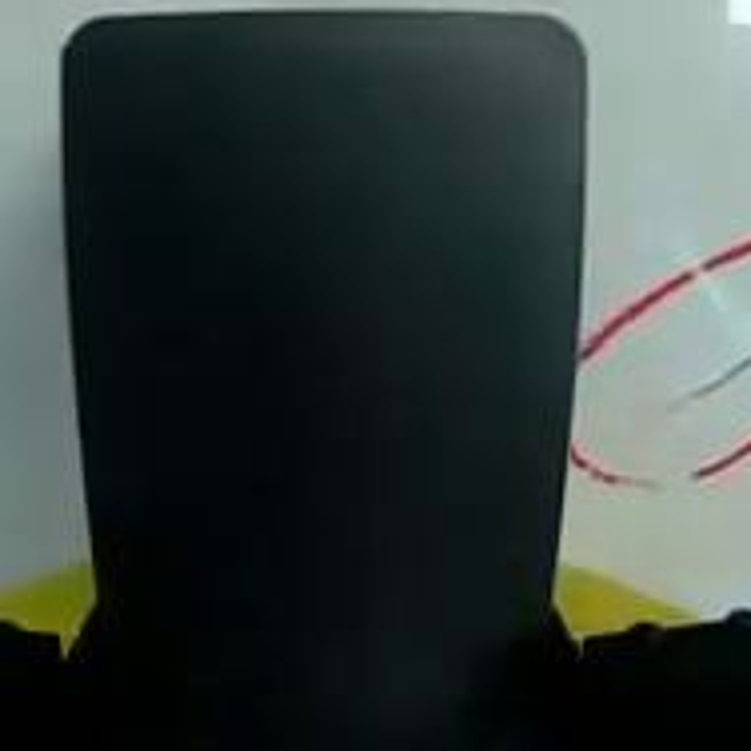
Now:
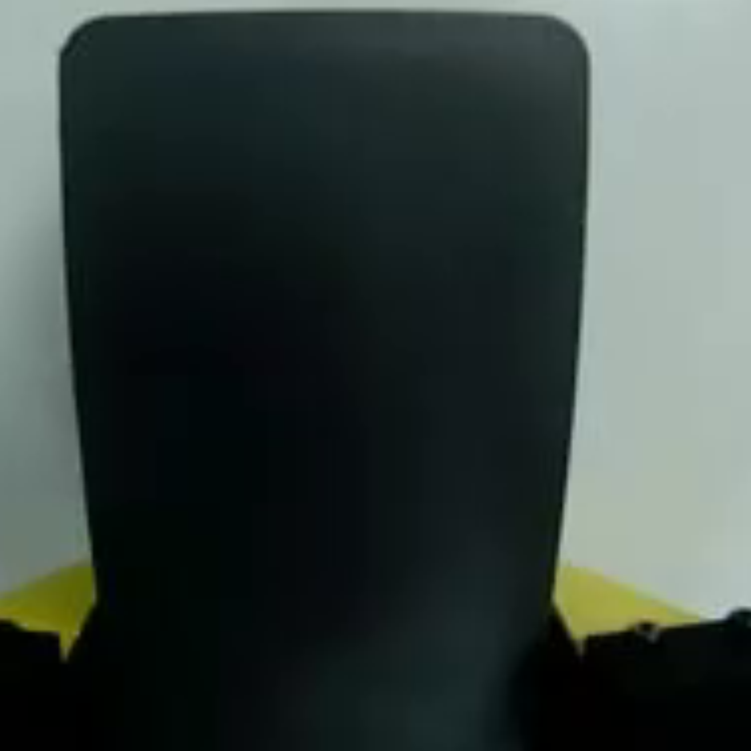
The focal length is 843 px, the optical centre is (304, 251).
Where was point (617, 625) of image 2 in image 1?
on the gripper
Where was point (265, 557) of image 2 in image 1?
moved
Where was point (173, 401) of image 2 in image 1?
moved
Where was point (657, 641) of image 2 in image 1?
on the gripper
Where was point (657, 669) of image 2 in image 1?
on the gripper
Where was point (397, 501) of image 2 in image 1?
moved
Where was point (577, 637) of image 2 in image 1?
on the gripper
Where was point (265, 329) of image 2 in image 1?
moved
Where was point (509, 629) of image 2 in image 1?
on the gripper
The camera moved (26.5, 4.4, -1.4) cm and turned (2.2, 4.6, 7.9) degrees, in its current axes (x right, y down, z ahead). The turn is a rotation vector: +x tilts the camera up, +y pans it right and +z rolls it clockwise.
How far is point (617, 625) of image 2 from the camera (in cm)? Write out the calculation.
Match in image 1: it moves with the camera, so can't triangulate
Estimated depth ~ 8.1 cm
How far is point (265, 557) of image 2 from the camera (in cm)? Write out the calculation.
Match in image 1: it moved, so can't triangulate
Estimated depth ~ 7.3 cm
